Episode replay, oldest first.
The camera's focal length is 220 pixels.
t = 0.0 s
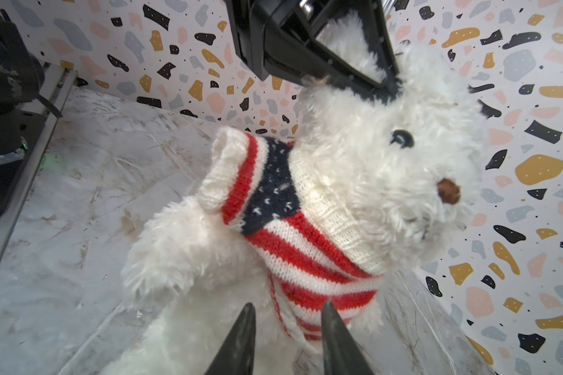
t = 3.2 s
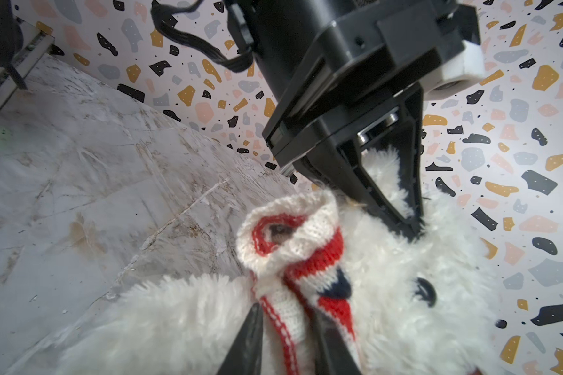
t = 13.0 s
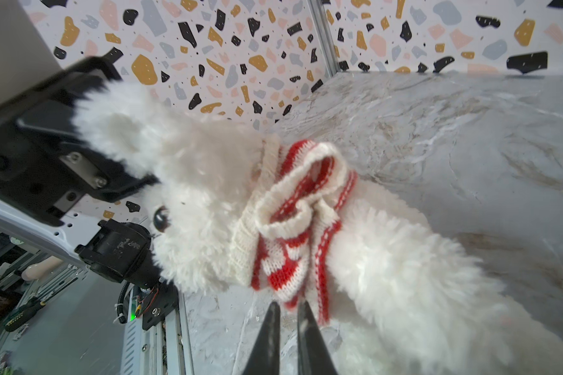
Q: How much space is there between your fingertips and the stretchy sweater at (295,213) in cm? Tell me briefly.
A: Roughly 4.2cm.
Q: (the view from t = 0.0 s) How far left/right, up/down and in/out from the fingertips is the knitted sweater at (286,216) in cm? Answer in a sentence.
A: Travel 0.0cm left, 2.7cm up and 3.0cm forward.
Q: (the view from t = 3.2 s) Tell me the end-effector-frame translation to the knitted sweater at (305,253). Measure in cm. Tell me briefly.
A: 0.7cm right, 3.2cm up and 0.1cm back, relative to the hand.
